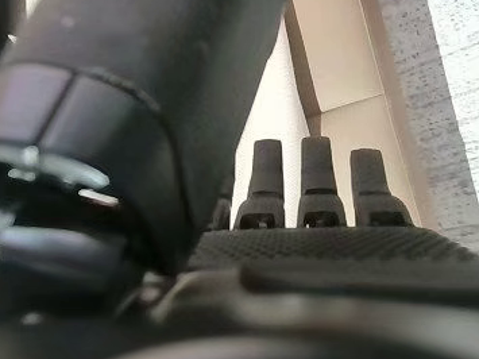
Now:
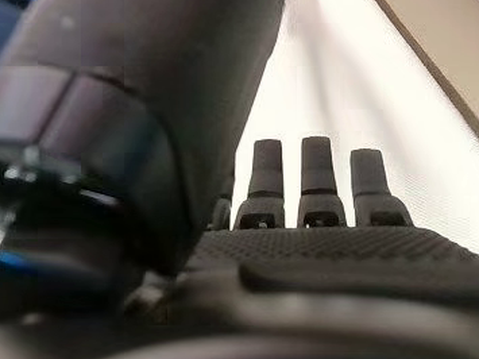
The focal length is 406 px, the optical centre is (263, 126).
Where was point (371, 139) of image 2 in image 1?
hidden
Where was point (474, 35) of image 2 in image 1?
out of view
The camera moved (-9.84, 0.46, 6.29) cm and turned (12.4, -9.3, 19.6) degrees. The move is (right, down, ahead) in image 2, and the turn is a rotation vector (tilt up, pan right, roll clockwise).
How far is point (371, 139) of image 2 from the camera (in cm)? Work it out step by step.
In image 1: hidden, so can't triangulate
Depth by eye ≈ 31.1 cm
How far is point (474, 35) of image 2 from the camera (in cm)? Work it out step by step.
In image 1: out of view, so can't triangulate
Depth by eye ≈ 42.2 cm
